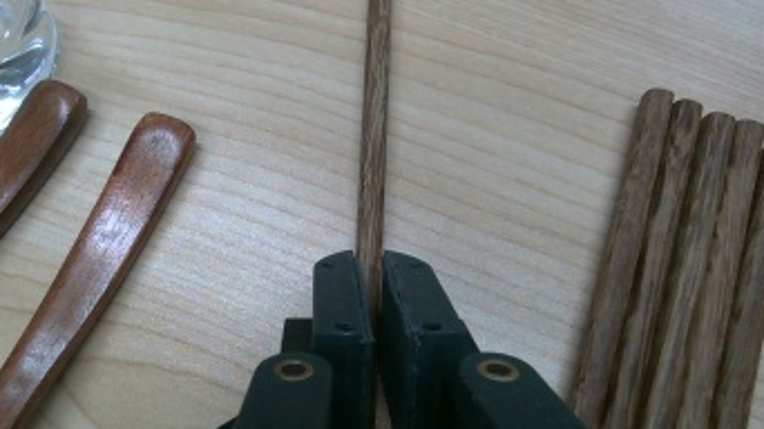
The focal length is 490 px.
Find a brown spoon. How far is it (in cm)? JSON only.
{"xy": [148, 168], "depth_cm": 12.2}
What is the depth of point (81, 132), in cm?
13.3
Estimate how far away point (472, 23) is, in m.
0.143
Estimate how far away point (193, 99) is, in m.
0.136
